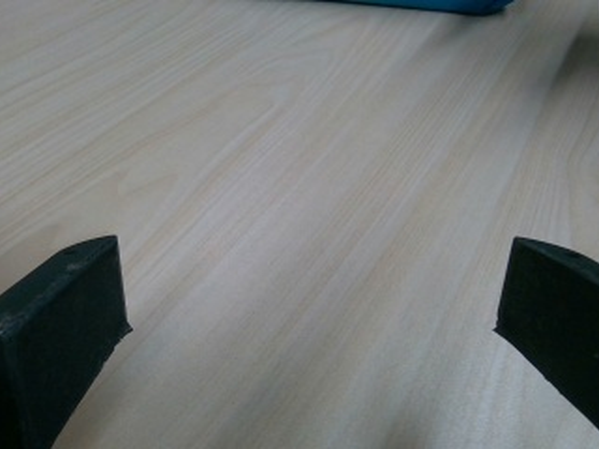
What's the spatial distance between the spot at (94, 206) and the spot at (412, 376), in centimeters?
14.6 cm

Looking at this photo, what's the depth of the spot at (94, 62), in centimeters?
25.0 cm

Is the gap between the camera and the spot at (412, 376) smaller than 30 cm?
Yes

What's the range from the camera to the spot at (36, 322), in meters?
0.059 m

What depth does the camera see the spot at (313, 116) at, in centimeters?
21.8 cm

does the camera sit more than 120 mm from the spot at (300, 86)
Yes

